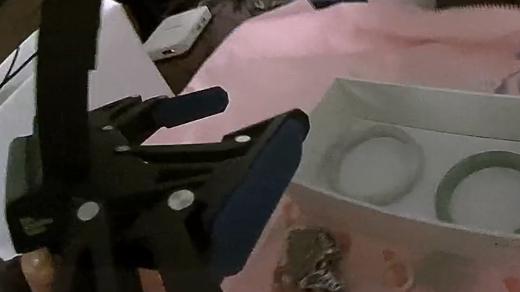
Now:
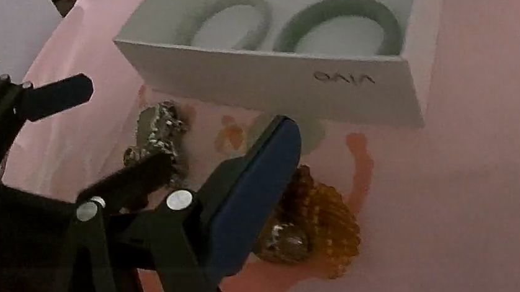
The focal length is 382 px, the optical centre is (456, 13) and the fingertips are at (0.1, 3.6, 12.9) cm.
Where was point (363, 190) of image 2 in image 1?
out of view
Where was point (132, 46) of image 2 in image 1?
[295, 185]
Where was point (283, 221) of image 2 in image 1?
out of view
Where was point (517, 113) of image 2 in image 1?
out of view
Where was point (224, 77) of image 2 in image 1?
[390, 228]
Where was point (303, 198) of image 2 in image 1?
out of view
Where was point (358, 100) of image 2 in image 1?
out of view
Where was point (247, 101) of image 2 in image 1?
[409, 243]
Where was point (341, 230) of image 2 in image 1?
out of view
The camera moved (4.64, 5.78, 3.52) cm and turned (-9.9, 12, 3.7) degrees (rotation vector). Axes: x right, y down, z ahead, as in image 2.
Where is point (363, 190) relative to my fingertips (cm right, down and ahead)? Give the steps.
Same point in image 1: out of view, so can't triangulate
Estimated depth ≈ 14.3 cm
Right of the camera ≈ -3.9 cm
Down from the camera ≈ 7.3 cm
Offset = (right, down, depth) - fingertips = (-3.9, 7.3, 14.3) - (0.1, 3.6, 12.9) = (-4.0, 3.7, 1.4) cm
Would closing now pinch that exact spot? no
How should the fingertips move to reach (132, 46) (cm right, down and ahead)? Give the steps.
Same point in image 1: (295, 185)
Lens distortion: too large to triangulate
Estimated depth ≈ 15.3 cm
Right of the camera ≈ -17.8 cm
Down from the camera ≈ 1.8 cm
Offset = (right, down, depth) - fingertips = (-17.8, 1.8, 15.3) - (0.1, 3.6, 12.9) = (-17.9, -1.8, 2.4) cm
Would closing now pinch that exact spot? no
